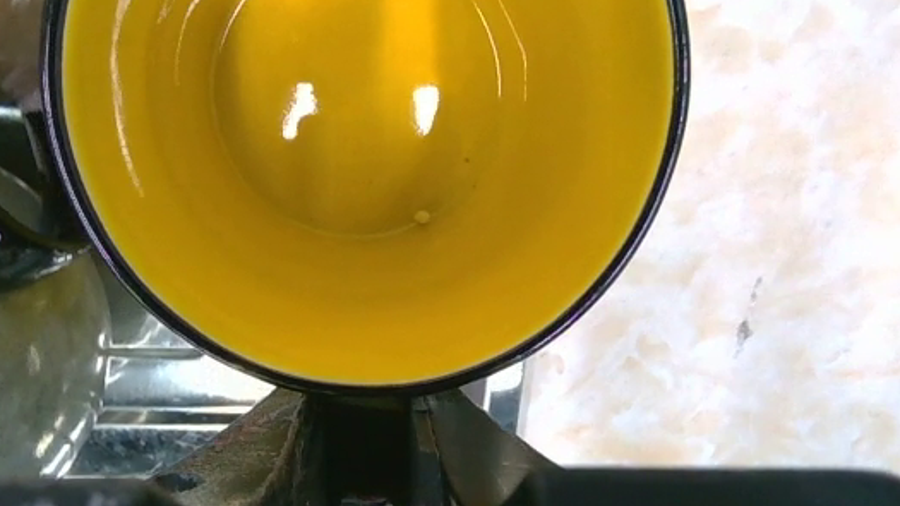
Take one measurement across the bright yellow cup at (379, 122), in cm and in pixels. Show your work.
Real size ~ 8.9 cm
Edges: (50, 122), (683, 122)
Size in the image = 683 - 50 = 633 px
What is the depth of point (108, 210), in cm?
9.6
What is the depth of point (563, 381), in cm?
20.9
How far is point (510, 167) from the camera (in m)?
0.127
